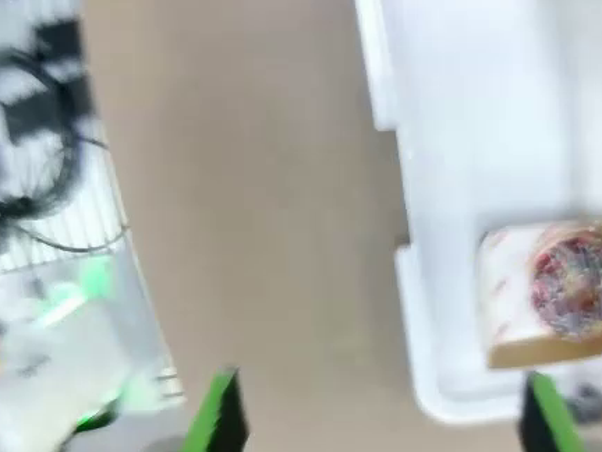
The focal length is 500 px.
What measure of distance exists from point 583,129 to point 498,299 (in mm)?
162

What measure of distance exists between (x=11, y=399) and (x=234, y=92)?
0.38 m

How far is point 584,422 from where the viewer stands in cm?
36.4

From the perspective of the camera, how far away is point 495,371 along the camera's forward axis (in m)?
0.43

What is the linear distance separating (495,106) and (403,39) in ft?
0.29

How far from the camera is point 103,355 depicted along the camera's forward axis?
596mm

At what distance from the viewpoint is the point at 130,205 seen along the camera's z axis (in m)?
0.45

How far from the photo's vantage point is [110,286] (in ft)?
2.08

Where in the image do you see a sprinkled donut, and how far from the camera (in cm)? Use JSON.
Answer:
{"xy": [581, 276], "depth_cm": 35.7}

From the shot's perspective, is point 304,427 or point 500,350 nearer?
point 500,350

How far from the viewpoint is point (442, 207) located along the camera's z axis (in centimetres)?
39.8

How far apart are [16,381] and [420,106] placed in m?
0.48

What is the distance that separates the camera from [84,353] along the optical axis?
563 mm

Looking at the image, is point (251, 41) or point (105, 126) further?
point (105, 126)

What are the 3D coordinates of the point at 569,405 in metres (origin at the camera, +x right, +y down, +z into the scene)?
(0.234, 0.156, 0.379)

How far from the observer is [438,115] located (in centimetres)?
38.1

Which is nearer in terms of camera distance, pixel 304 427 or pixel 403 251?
pixel 403 251

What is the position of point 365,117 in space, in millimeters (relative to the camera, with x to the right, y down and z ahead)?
(51, -87, 395)
